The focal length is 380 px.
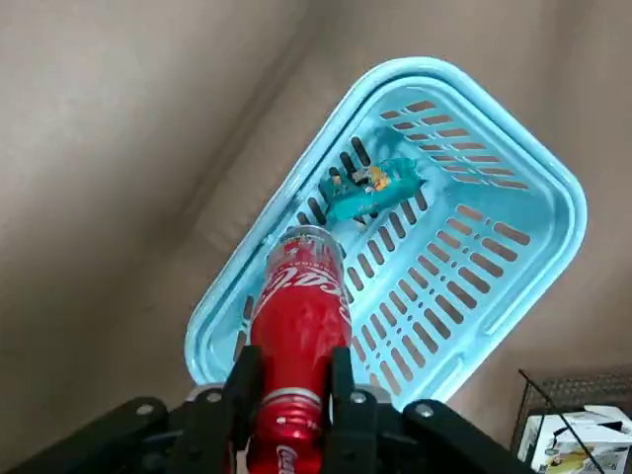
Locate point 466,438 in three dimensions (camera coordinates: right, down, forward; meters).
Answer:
(0.035, 0.046, 0.090)

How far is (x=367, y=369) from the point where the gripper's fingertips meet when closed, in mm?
304

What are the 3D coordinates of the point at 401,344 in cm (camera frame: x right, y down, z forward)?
(9.1, 11.0, 41.6)

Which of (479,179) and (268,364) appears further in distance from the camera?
(479,179)

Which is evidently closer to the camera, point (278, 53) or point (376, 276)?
point (278, 53)

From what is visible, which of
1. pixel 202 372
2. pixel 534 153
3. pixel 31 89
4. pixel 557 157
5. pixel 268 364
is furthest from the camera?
pixel 557 157

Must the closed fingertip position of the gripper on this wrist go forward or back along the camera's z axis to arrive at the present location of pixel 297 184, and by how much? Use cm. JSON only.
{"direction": "forward", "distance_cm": 12.1}

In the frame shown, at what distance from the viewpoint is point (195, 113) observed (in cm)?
41.9

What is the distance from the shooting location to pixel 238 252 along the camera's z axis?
11.46 inches

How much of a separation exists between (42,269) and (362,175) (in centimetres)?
39.0

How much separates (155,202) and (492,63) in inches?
16.60

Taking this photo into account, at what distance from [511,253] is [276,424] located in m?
0.317

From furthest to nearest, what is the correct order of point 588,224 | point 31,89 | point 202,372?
point 588,224
point 31,89
point 202,372

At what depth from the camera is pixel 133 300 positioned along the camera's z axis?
47.3 centimetres

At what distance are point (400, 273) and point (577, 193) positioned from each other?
0.219 m

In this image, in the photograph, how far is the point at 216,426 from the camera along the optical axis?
0.095m

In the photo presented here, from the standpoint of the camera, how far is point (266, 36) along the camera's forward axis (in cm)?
40.5

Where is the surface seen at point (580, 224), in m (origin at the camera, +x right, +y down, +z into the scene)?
(0.217, -0.015, 0.314)

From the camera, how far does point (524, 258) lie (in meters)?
0.345

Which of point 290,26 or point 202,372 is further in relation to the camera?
point 290,26

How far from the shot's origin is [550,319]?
1.820 feet

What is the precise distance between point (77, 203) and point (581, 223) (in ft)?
1.656

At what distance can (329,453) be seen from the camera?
0.079m

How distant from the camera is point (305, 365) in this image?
0.441 feet

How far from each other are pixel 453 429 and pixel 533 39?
19.40 inches

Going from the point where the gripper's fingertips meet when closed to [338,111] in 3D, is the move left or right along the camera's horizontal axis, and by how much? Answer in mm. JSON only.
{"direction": "right", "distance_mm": 23}

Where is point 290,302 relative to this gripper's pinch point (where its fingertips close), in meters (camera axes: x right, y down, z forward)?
(-0.003, -0.025, 0.006)
